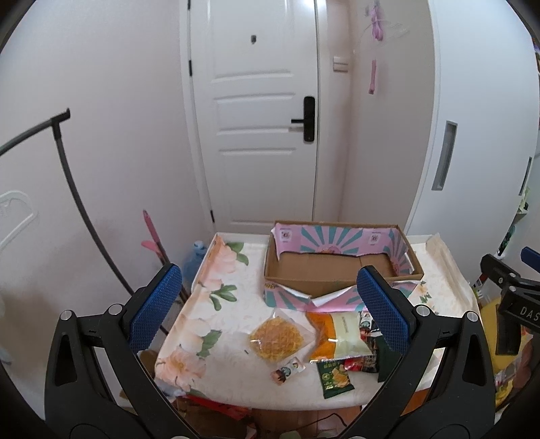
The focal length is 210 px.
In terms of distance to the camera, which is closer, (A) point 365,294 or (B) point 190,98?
(A) point 365,294

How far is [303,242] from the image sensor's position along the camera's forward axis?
0.493m

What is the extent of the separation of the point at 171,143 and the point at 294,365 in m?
1.148

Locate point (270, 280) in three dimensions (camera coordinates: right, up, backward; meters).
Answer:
(0.000, -0.127, -0.340)

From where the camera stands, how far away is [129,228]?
751 mm

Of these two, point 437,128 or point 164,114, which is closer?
point 437,128

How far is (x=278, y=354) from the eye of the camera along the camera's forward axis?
0.931 feet

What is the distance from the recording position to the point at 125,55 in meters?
0.534

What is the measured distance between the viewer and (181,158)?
1.155m

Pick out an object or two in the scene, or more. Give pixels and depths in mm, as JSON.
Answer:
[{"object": "waffle bag", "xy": [275, 337], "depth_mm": 309}]

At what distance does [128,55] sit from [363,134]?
113.5 cm

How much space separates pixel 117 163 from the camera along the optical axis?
2.168 feet

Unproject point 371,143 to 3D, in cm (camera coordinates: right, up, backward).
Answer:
(43.0, 26.5, -78.3)

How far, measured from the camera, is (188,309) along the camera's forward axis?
372 mm

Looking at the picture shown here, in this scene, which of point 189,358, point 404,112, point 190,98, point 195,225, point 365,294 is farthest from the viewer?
point 195,225

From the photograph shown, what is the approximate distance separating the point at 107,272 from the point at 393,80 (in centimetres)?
122.0

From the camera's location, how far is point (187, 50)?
35.72 inches

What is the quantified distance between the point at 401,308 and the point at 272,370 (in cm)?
32.2
